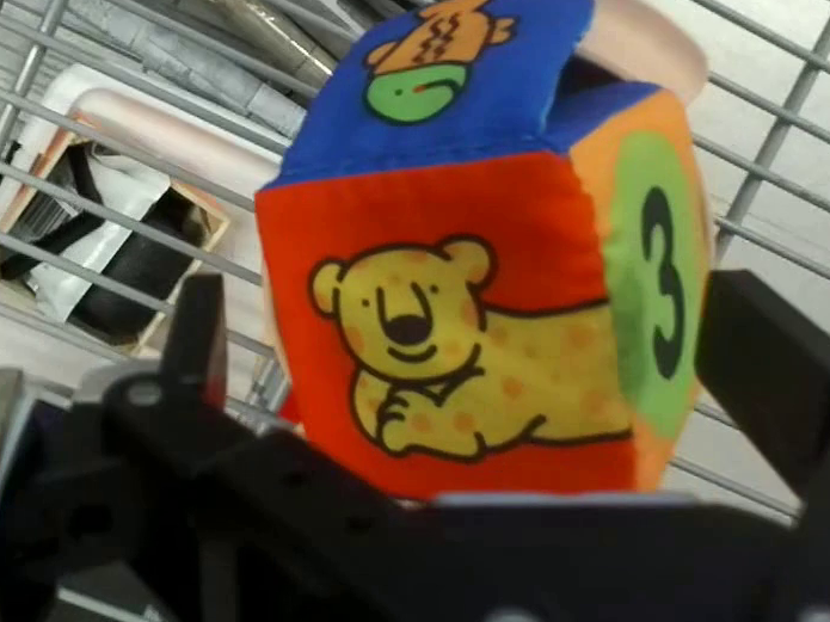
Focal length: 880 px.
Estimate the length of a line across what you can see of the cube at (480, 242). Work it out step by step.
Real size ≈ 10.6 cm
Endpoints: (262, 247), (709, 238)
Size in pixels = √((709 − 262)² + (247 − 238)²) = 447 px
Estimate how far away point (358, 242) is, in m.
0.19
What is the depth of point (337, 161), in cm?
19.5
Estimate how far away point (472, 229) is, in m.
0.17
